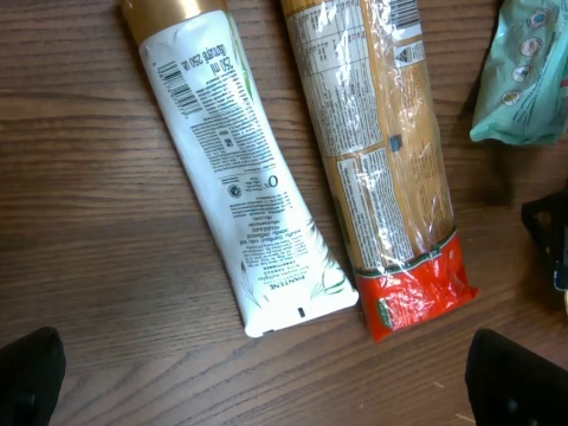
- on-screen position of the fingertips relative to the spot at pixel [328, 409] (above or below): Above
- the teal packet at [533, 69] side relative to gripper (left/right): Right
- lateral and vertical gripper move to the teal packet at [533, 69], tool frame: 19 cm right and 5 cm up
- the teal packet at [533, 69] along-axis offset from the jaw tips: 21 cm
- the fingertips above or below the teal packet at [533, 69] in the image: Below
